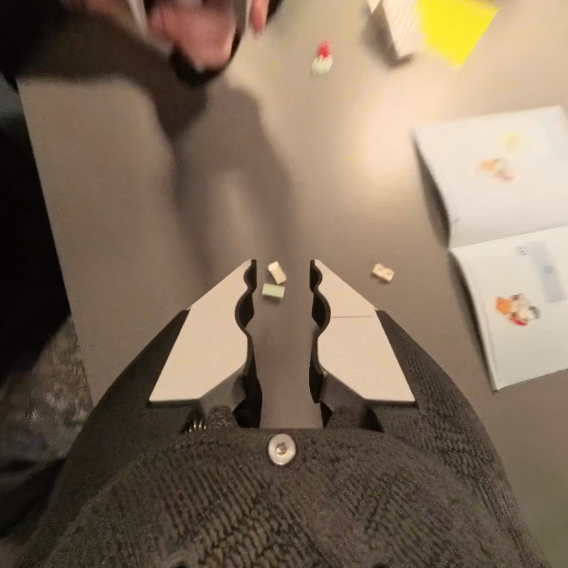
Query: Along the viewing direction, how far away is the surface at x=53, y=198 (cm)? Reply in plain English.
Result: The photo places the surface at x=53, y=198 at a depth of 18.5cm.
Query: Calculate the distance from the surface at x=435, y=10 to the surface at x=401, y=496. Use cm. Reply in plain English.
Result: The surface at x=435, y=10 and the surface at x=401, y=496 sit about 41.9cm from each other.
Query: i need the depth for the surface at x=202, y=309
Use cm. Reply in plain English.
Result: Measured from the camera, the surface at x=202, y=309 is 9.5cm away.
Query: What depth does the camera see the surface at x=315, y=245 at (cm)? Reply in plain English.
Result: The surface at x=315, y=245 lies at roughly 20.4cm from the camera.
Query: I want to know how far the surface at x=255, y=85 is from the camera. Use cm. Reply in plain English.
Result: The z-distance from the camera to the surface at x=255, y=85 is 21.9cm.
